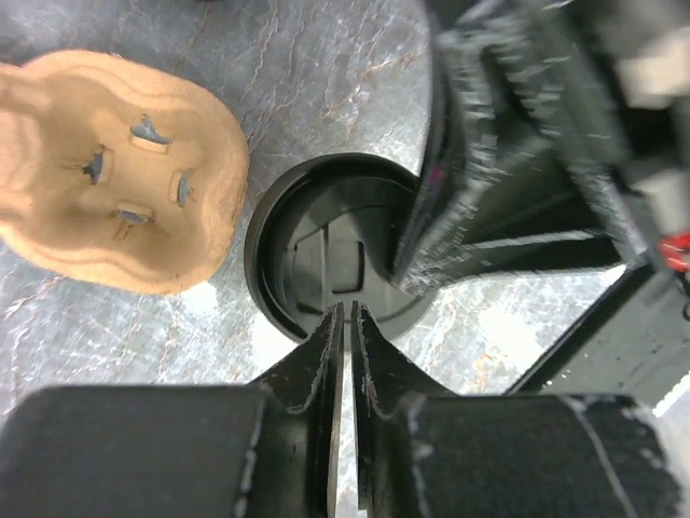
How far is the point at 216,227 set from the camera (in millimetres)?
211

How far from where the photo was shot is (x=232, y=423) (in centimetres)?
3.7

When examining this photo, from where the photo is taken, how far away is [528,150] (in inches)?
3.65

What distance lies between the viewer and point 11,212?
0.19m

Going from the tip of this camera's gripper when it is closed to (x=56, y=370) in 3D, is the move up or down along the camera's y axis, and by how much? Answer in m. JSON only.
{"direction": "down", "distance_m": 0.047}

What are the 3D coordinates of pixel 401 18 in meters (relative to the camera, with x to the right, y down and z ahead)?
(0.030, -0.146, 0.253)

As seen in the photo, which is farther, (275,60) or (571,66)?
(275,60)

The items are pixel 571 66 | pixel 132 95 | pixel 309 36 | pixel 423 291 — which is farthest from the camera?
pixel 309 36

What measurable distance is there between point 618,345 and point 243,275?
1.053 feet

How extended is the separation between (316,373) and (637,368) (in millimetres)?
395

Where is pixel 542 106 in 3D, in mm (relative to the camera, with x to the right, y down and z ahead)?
(36, -29, 79)

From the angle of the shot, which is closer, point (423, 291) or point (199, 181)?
point (423, 291)

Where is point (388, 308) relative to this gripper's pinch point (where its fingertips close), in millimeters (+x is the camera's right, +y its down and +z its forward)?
(17, 1, 29)

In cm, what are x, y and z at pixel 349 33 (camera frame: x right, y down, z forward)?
(-0.1, -13.3, 24.8)

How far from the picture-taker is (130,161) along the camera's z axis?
231mm

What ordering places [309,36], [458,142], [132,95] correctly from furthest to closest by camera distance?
[309,36] → [132,95] → [458,142]

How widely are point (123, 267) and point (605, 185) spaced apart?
203 millimetres

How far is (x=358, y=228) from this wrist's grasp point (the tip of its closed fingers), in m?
0.04

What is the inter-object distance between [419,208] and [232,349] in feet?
0.60

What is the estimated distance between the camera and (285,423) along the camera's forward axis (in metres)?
0.05

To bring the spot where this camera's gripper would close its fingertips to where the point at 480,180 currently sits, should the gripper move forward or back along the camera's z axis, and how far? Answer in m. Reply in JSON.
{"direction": "back", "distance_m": 0.048}

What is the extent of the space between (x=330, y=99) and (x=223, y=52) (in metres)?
0.07

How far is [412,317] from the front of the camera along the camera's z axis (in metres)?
0.18

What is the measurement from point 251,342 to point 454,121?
213 millimetres

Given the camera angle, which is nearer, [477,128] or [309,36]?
[477,128]

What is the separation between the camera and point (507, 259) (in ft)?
0.48

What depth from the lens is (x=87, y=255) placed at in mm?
200
